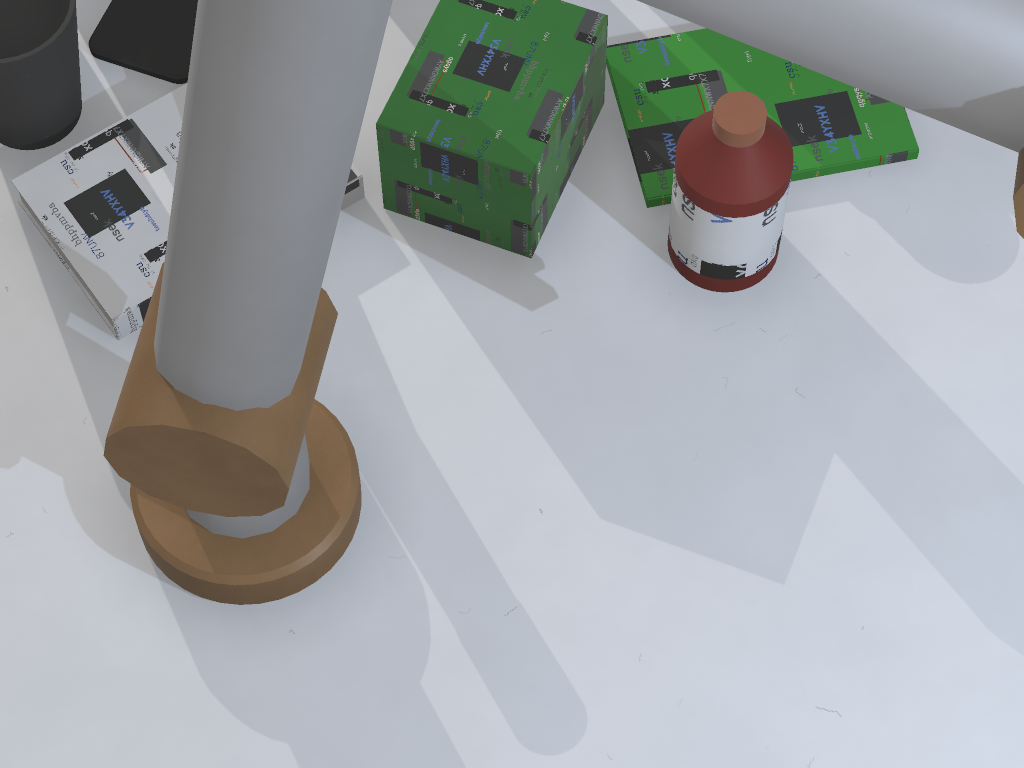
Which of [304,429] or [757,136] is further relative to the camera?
[757,136]

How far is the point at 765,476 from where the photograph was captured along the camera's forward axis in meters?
1.43

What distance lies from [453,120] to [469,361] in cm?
14.4

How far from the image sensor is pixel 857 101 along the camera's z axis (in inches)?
61.04

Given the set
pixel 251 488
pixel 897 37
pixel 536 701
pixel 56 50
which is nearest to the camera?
pixel 897 37

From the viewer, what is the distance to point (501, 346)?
147.8cm

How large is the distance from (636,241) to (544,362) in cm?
10.2

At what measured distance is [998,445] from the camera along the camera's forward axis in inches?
56.82

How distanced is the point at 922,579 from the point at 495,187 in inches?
13.26

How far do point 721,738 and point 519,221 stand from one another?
334mm

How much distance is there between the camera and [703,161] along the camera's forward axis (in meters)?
1.41

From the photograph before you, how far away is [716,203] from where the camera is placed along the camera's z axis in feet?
4.63

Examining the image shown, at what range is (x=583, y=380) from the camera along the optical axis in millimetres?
1466

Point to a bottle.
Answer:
[729, 195]

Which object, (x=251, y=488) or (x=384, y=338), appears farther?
(x=384, y=338)

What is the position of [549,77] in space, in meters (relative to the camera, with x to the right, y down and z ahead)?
(0.022, -0.182, 1.459)

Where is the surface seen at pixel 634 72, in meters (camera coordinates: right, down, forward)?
(0.078, -0.198, 1.562)

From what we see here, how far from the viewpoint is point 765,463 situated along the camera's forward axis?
1438 millimetres
